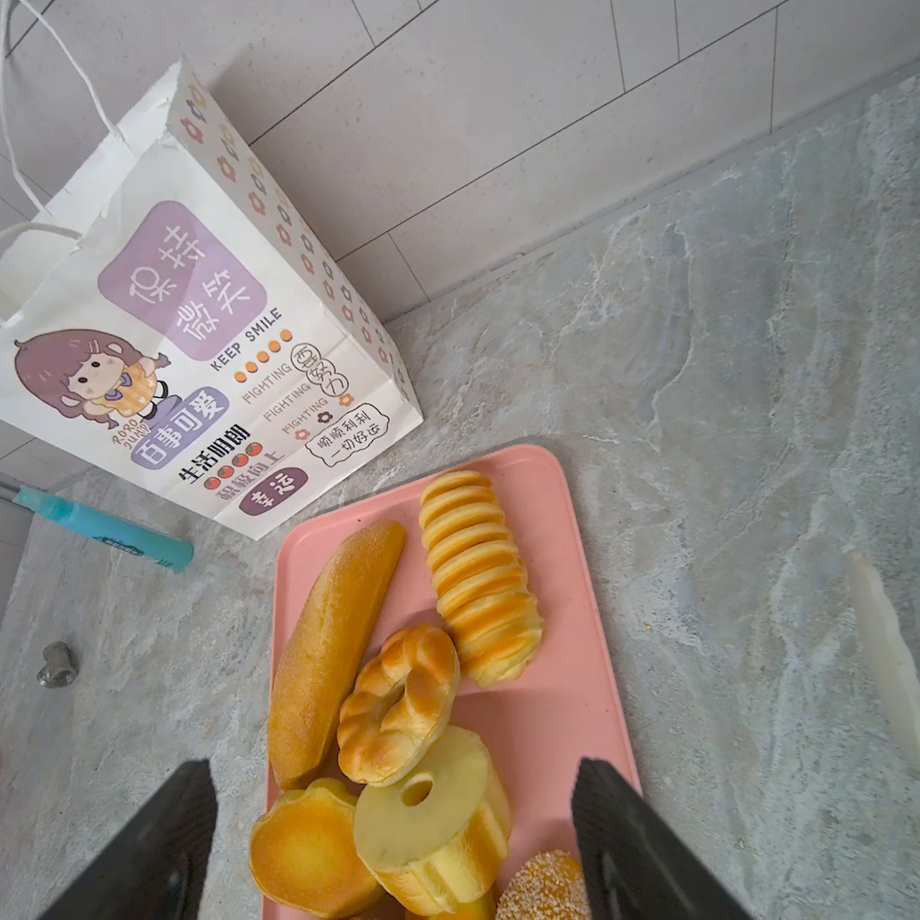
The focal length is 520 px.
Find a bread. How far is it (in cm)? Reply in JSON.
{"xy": [321, 656], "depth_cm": 37.2}
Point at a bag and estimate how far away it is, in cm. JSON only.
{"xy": [188, 353], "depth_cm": 34.5}
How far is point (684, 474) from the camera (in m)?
0.34
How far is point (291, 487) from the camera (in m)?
0.48
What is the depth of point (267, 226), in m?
0.32
